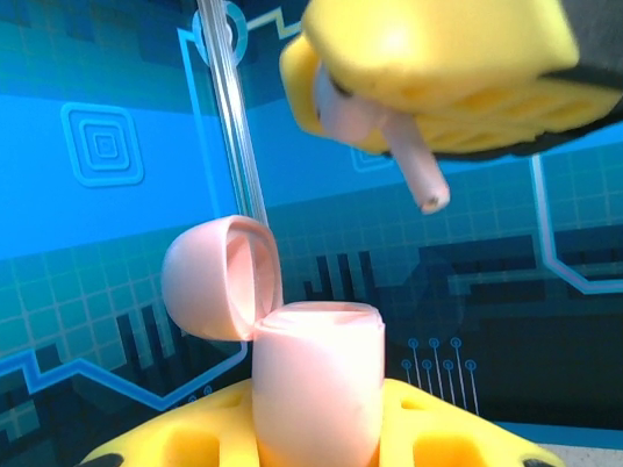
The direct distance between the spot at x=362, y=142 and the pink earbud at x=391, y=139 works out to 0.011 m.
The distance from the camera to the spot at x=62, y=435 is 0.534 m.
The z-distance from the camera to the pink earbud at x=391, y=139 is 0.082 m.
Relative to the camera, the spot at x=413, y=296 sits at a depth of 0.766 m.
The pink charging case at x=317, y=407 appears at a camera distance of 0.061 m.
